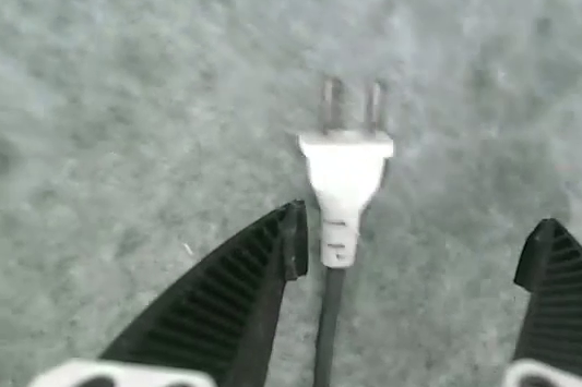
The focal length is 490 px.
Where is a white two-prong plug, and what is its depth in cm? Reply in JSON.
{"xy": [346, 158], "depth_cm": 13.4}
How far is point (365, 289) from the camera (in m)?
0.158
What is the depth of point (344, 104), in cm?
13.9
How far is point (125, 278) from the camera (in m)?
0.141
